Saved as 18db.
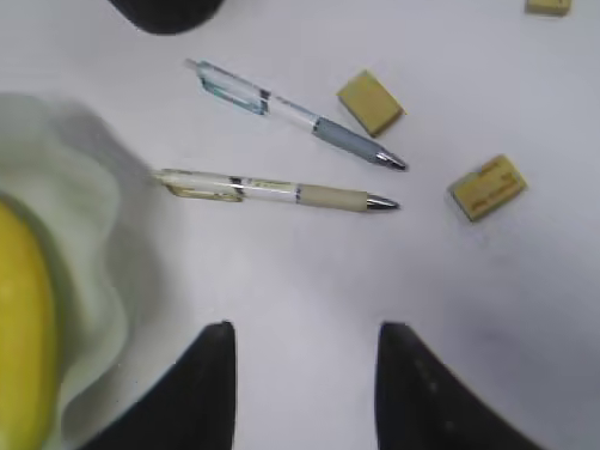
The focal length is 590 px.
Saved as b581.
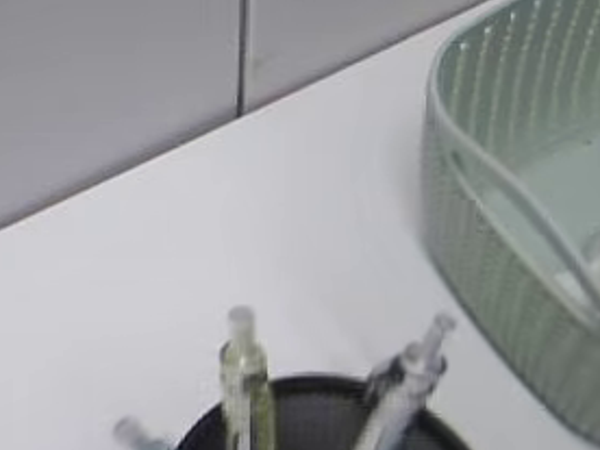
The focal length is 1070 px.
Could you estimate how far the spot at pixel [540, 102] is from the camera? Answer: 427mm
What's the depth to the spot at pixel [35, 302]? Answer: 395mm
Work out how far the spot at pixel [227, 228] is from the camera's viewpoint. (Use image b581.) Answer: 421mm
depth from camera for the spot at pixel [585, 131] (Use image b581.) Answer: 453mm
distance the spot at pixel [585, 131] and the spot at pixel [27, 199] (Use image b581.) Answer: 228mm
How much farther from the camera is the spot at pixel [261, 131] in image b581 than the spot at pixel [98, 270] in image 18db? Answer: 125mm
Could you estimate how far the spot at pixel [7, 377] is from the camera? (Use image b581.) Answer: 377mm
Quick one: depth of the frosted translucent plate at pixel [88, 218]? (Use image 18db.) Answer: 350mm
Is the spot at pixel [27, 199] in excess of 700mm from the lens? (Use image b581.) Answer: No
